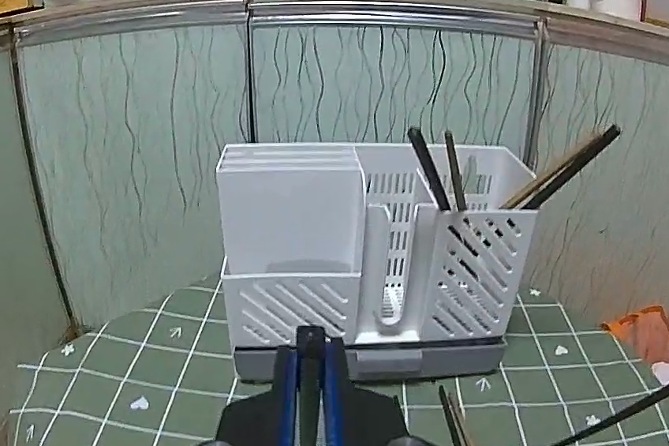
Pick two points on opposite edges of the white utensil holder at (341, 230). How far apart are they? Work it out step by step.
Real size ≈ 23.6 cm
Edge pixels: (226, 260), (525, 260)
Apparent size = 525 - 226 = 299 px
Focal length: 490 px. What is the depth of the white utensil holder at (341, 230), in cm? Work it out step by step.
Distance from the camera = focal length · real size / apparent size = 490 · 23.6 / 299 = 38.7 cm
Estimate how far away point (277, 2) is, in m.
0.665
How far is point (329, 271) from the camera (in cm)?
36.7
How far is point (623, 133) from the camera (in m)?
0.666
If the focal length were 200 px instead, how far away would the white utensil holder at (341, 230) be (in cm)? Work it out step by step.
Distance from the camera = focal length · real size / apparent size = 200 · 23.6 / 299 = 15.8 cm
